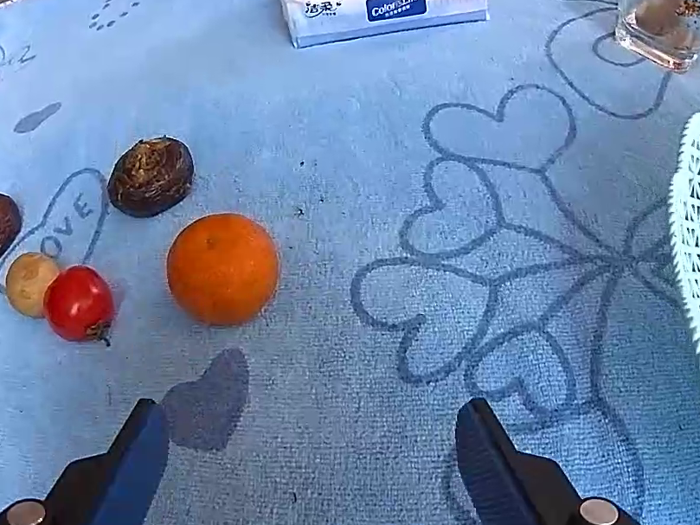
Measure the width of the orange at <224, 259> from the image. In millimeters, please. Edge to edge, the orange at <224, 259> spans 39 millimeters.
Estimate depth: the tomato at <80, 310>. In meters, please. Relative to the camera, the tomato at <80, 310> sits at a depth of 0.184 meters.
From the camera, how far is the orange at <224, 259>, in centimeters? Along the camera's viewing axis, the orange at <224, 259> is 17.3 centimeters out.
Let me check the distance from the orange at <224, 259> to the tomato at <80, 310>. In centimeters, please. Going straight from the orange at <224, 259> to the tomato at <80, 310> covers 6.1 centimeters.
